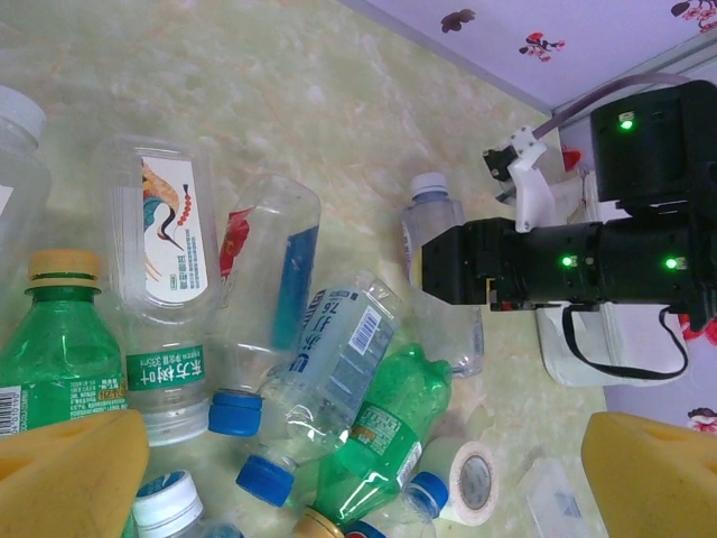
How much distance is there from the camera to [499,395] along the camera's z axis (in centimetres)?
46.8

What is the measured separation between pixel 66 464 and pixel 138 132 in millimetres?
269

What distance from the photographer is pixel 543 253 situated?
298 mm

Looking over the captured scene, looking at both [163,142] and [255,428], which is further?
[255,428]

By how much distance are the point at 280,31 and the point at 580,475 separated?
0.594m

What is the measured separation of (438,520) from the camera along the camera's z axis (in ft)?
1.247

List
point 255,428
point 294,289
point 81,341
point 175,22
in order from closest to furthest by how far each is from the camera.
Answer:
point 81,341 < point 255,428 < point 294,289 < point 175,22

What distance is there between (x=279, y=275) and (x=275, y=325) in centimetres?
3.2

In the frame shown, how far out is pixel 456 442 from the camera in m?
0.380

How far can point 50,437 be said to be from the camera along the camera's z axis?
0.076 metres

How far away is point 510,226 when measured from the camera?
1.034ft

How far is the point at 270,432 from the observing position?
266 millimetres

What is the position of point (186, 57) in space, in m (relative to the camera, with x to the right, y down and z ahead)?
(-0.127, -0.156, 0.322)

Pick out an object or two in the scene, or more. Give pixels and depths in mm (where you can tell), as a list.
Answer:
- green bottle (387,432): 296 mm
- clear white-capped bottle (430,192)
- small white tape roll (476,479): 374 mm

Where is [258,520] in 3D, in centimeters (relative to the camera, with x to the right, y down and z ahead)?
(-6.6, 16.5, 28.6)

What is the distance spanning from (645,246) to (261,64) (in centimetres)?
31.3

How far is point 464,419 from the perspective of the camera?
0.427m

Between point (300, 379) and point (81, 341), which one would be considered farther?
point (300, 379)
